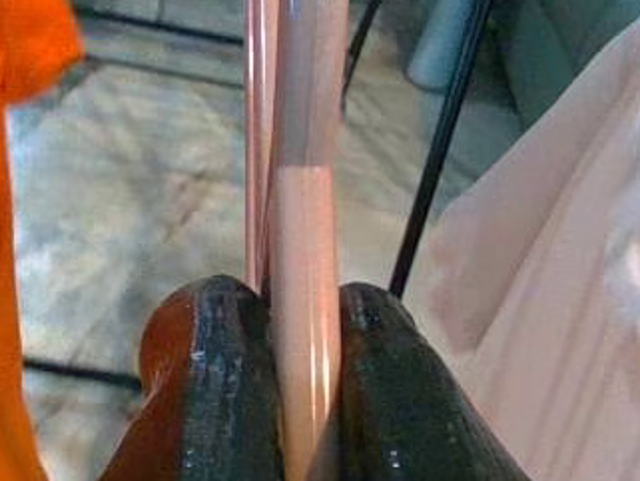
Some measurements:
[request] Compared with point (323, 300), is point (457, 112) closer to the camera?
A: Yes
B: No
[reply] B: No
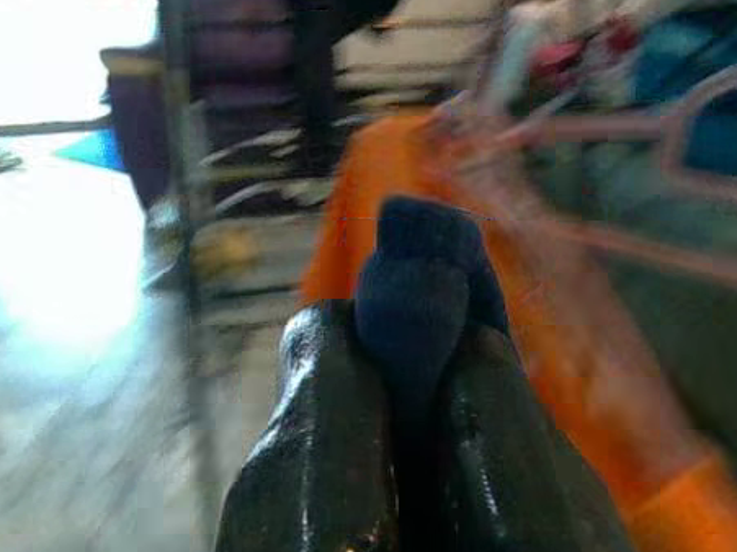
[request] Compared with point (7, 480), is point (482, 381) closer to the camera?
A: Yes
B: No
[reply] A: Yes
